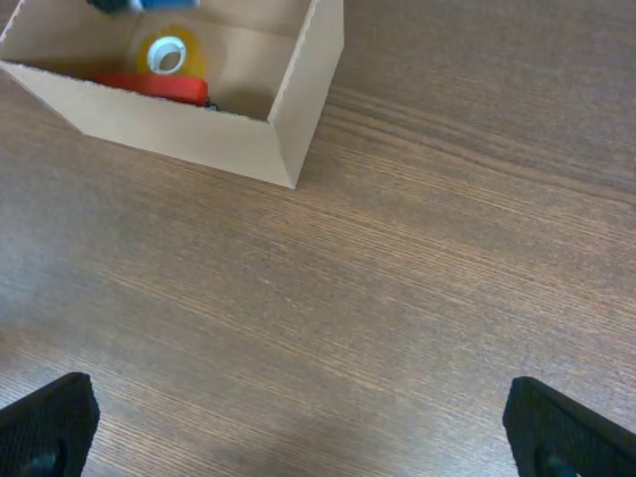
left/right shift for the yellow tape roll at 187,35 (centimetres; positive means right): -10.2
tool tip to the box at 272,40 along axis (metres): 0.333
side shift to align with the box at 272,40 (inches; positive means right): -1.1
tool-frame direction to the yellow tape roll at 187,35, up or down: up
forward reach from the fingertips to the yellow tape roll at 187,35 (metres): 0.338
